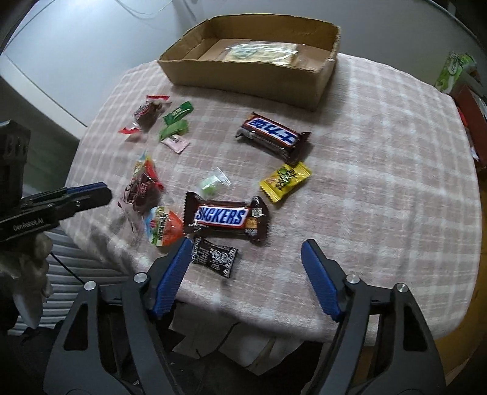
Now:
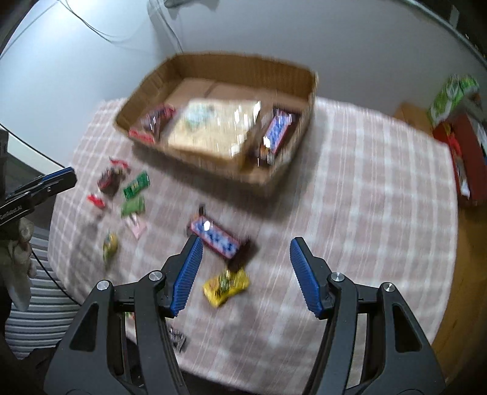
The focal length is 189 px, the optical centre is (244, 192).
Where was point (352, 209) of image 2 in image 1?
[384, 121]
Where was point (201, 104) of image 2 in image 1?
[246, 45]
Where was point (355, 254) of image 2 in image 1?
[396, 155]
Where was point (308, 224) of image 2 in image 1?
[352, 128]
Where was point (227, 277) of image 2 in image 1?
[287, 170]
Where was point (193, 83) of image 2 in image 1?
[229, 40]
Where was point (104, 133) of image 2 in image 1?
[136, 87]
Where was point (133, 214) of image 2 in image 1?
[174, 135]
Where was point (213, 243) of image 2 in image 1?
[271, 134]
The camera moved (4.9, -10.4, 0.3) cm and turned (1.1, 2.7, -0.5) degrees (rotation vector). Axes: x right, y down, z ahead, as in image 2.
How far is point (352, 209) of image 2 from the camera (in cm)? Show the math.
In image 1: (384, 121)
Lens distortion: too large to triangulate
Estimated depth ≈ 18.3 cm
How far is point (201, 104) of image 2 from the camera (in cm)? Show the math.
In image 1: (246, 45)
Lens distortion: too large to triangulate
Estimated depth ≈ 22.0 cm
